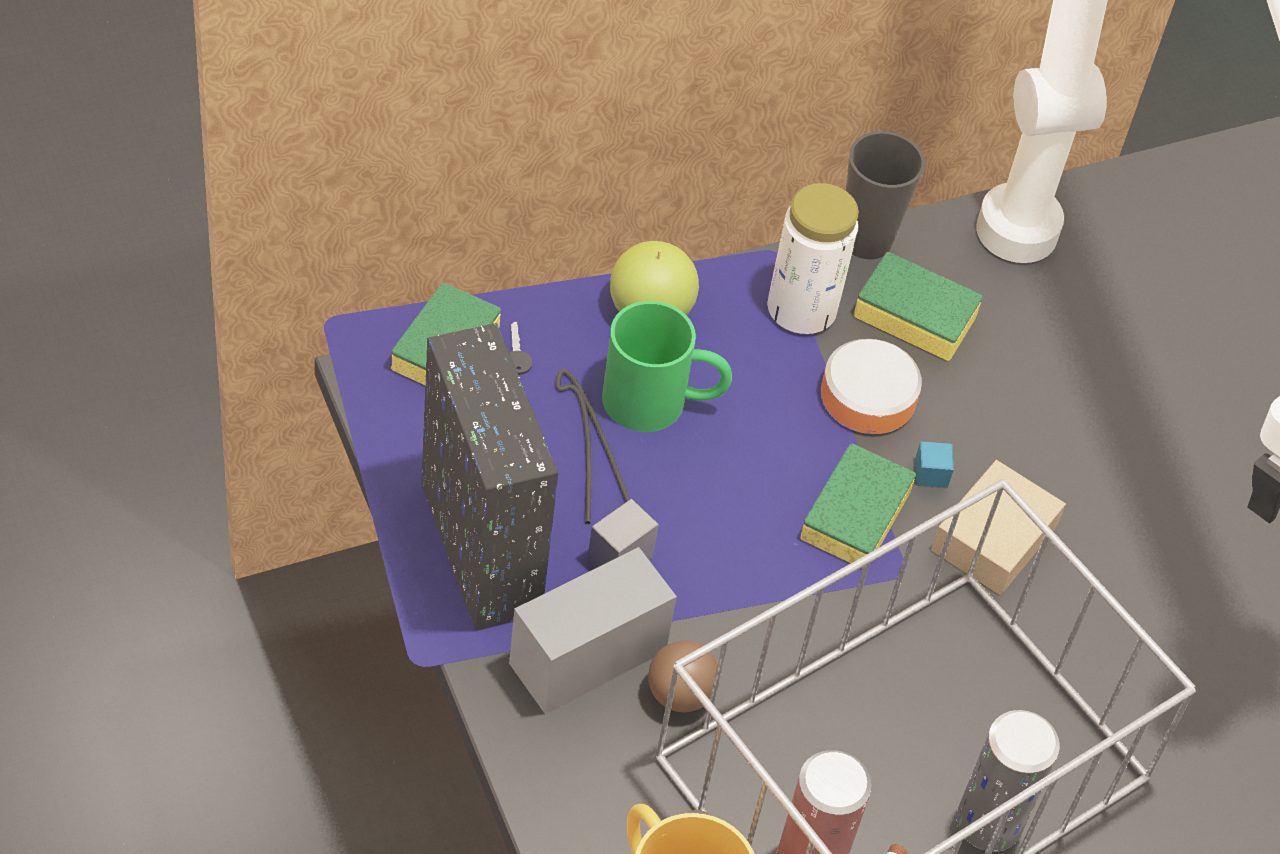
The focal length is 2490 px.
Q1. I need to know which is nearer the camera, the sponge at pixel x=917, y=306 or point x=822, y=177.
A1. sponge at pixel x=917, y=306

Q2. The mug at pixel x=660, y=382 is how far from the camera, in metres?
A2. 2.10

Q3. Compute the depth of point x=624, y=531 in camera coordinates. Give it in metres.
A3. 2.03

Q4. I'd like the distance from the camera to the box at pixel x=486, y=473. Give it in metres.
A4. 1.87

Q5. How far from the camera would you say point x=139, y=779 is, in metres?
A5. 2.78

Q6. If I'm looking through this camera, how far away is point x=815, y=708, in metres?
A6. 2.00

